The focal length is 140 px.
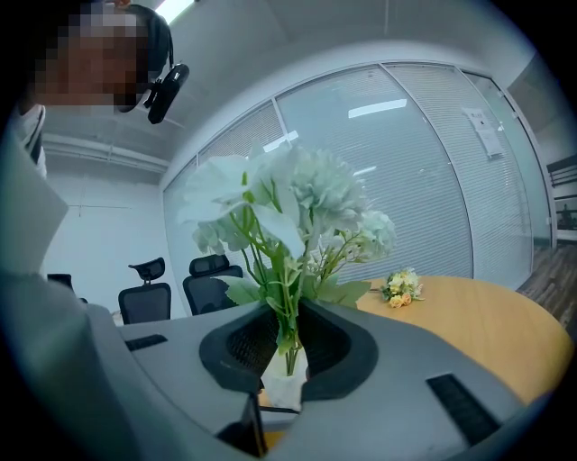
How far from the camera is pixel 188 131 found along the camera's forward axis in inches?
58.09

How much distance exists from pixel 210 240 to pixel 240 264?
1.124 m

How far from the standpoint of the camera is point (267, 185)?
8.6cm

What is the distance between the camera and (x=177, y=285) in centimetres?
157.3

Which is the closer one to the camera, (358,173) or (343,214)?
(343,214)

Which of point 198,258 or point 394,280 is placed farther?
point 198,258

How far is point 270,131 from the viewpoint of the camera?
1004 mm

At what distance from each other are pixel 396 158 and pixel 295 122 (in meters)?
0.797

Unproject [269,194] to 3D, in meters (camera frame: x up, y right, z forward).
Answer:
(0.023, -0.014, 0.087)

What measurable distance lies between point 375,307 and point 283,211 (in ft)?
1.780

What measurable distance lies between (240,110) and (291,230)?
1.723 metres

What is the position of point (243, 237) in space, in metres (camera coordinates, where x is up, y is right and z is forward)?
(-0.006, -0.034, 0.096)

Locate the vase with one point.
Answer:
[284, 386]

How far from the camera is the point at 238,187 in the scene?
0.087 m

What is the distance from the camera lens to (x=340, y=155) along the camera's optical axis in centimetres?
81.9

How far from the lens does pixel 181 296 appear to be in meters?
1.540

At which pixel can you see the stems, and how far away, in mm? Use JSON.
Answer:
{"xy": [286, 329], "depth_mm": 95}

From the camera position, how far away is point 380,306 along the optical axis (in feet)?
1.318
